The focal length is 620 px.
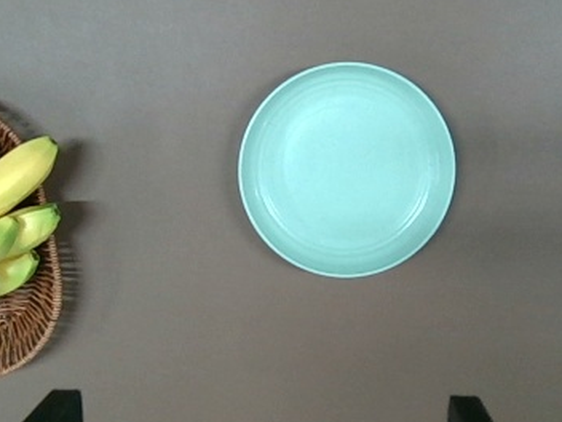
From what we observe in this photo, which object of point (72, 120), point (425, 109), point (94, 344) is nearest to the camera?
point (425, 109)

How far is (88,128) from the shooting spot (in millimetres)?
592

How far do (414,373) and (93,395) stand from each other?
331mm

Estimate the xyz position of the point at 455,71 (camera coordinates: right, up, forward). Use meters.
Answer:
(0.162, 0.130, 0.566)

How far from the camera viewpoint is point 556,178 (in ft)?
1.907

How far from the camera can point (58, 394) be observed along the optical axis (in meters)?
0.146

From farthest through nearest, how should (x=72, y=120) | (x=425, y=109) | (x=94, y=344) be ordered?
1. (x=94, y=344)
2. (x=72, y=120)
3. (x=425, y=109)

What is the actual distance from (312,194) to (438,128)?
0.433 ft

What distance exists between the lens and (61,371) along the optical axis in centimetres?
64.5

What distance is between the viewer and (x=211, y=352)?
633 mm

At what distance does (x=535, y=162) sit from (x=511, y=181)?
0.094 ft

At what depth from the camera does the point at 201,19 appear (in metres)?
0.566

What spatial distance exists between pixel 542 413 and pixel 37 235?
1.722ft

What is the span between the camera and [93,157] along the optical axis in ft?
1.959

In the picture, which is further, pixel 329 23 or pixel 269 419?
pixel 269 419

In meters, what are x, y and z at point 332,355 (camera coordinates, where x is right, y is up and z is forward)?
(0.053, -0.146, 0.628)

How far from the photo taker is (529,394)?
627 millimetres

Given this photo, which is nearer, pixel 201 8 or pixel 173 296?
pixel 201 8

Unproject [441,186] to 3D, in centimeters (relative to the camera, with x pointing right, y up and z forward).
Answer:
(14.9, 2.3, 56.9)

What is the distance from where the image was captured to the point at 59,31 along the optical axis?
57.4cm

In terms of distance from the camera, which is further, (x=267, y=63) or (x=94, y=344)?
(x=94, y=344)

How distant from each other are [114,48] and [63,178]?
0.438 feet

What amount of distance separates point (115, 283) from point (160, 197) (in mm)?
100
